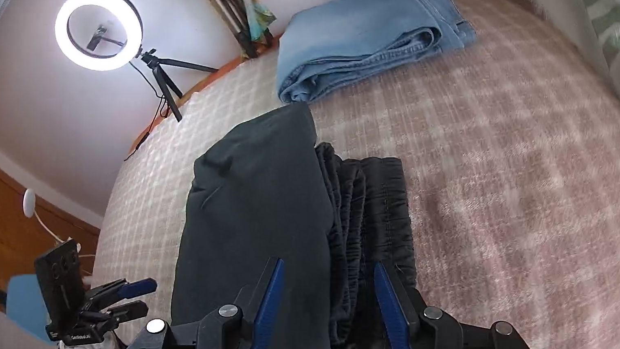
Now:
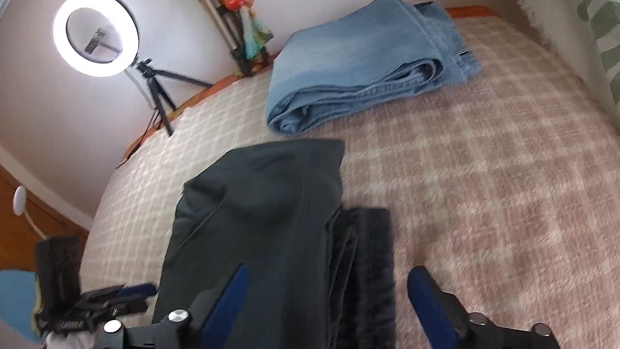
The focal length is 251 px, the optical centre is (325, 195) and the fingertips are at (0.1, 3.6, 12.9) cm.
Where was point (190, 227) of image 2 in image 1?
[201, 199]
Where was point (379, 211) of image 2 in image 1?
[392, 159]
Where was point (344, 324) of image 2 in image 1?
[364, 263]
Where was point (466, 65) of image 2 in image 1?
[463, 32]
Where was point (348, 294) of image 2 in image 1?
[365, 233]
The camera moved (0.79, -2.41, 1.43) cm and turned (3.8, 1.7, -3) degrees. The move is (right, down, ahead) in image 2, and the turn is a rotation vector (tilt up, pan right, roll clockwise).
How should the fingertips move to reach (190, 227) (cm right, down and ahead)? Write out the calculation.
In image 1: (201, 199)
Lens distortion: too large to triangulate
Depth ≈ 23.4 cm
Right of the camera ≈ -14.1 cm
Down from the camera ≈ 3.3 cm
Offset = (right, down, depth) − fingertips = (-14.1, 3.3, 23.4) − (0.1, 3.6, 12.9) = (-14.2, -0.3, 10.5) cm
Between the fingers? no
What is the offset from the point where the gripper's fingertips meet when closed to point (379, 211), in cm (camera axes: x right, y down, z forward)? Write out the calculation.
In image 1: (392, 159)
Lens distortion: small
With the camera's turn undone = (392, 159) rotated by (-3.8, -1.7, 3) degrees = (385, 179)
Shift in y = 179 − 211 = -32 px
Pixels from centre = 179 − 195 = -16 px
Depth = (focal length × move down − pixels from centre × move ahead) / shift = (251 × (-2.41) − (-16) × 1.43) / (-32) = (-604.91 − (-22.88)) / (-32) = -582.03 / (-32) = 18.2 cm
Right of the camera = (x − centre x) × depth / focal length = (379 − 325) × 18.2 / 251 = 3.9 cm
Down from the camera = (y − centre y) × depth / focal length = (211 − 195) × 18.2 / 251 = 1.2 cm
Offset = (right, down, depth) − fingertips = (3.9, 1.2, 18.2) − (0.1, 3.6, 12.9) = (3.8, -2.4, 5.3) cm
Between the fingers? no
